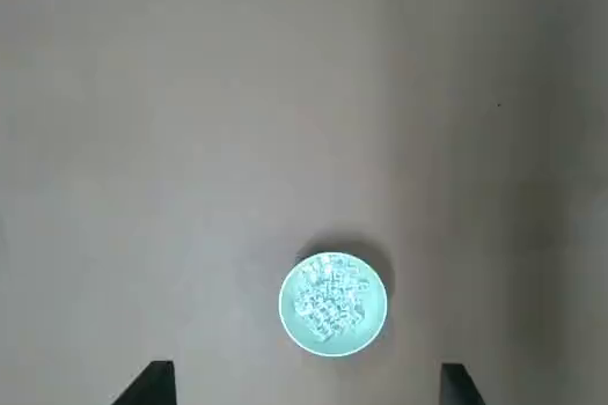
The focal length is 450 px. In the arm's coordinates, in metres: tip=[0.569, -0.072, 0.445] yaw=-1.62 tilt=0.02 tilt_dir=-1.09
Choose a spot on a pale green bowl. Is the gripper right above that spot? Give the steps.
Pale green bowl: at (351, 341)
Going straight down, the gripper lands at: (326, 223)
Error right in the picture ≈ 0.031 m
Error up in the picture ≈ -0.152 m
Picture right, in the arm's axes = (cos(yaw), sin(yaw)) = (cos(-1.62), sin(-1.62)) = (-0.049, -0.999)
Picture up, in the arm's axes = (-sin(yaw), cos(yaw)) = (0.999, -0.049)
Move = error right * picture right + error up * picture up = 0.031 * (-0.049, -0.999) + (-0.152) * (0.999, -0.049) = (-0.153, -0.024) m
Target = tip + move = (0.569, -0.072) + (-0.153, -0.024) = (0.416, -0.096) m
Distance to move = sqrt((-0.153)^2 + (-0.024)^2) = 0.155 m
Lined up (within 0.02 m)? 0.155 >= 0.02, so no
